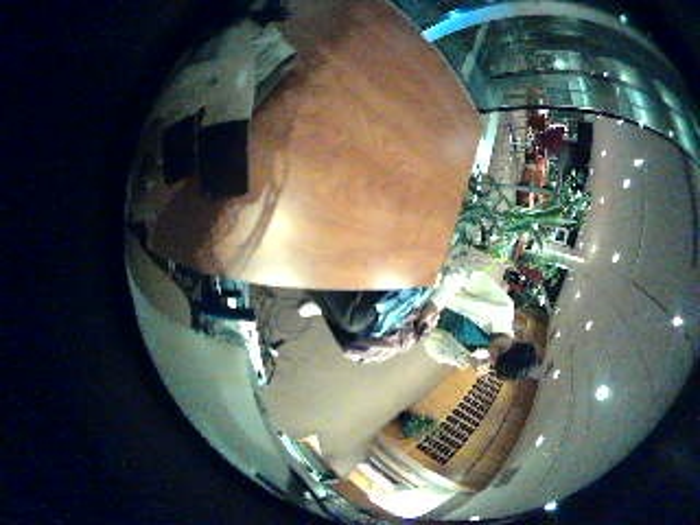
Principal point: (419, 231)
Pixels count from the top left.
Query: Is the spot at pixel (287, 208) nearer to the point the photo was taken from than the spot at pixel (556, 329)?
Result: Yes.
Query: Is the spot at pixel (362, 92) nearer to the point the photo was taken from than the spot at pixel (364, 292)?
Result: Yes.
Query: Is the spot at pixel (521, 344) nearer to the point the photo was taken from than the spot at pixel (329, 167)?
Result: No.
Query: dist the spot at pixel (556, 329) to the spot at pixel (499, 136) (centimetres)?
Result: 645.2
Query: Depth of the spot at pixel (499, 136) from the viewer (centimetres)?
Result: 256.1
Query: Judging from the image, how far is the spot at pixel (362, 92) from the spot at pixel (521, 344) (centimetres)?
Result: 100.3
